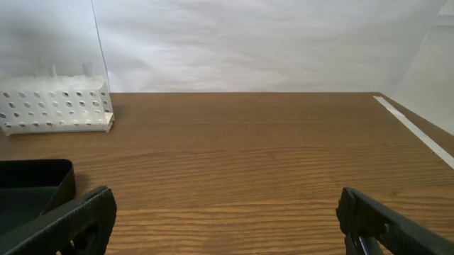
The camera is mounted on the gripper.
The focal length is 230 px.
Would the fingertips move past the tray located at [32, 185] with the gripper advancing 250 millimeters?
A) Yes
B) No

A) Yes

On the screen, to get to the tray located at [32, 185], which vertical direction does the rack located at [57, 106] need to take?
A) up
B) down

B) down

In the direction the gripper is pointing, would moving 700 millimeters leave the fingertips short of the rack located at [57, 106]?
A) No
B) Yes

A) No

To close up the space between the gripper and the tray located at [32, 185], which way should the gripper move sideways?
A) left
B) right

A) left

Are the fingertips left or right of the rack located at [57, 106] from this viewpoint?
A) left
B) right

B) right

